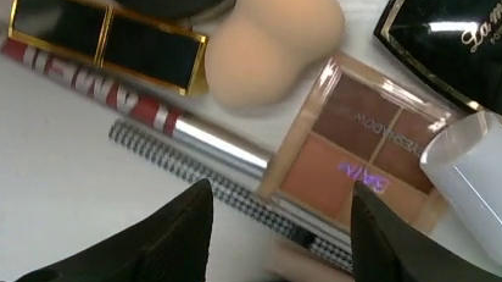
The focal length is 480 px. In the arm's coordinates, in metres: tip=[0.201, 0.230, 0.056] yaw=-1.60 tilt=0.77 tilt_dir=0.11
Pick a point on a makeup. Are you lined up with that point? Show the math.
Makeup: at (338, 134)
Where the gripper would land, going straight down: (298, 170)
Gap right in the picture: about 0.016 m
Gap up in the picture: about 0.014 m
Picture right, in the arm's axes = (cos(yaw), sin(yaw)) = (cos(-1.60), sin(-1.60)) = (-0.029, -1.000)
Picture up, in the arm's axes = (-sin(yaw), cos(yaw)) = (1.000, -0.029)
Move = gap right * picture right + gap up * picture up = 0.016 * (-0.029, -1.000) + 0.014 * (1.000, -0.029) = (0.014, -0.016) m
Target = tip + move = (0.201, 0.230) + (0.014, -0.016) = (0.215, 0.214) m
Distance to move = sqrt(0.014^2 + (-0.016)^2) = 0.021 m
Lined up (within 0.02 m)? 0.021 >= 0.02, so no
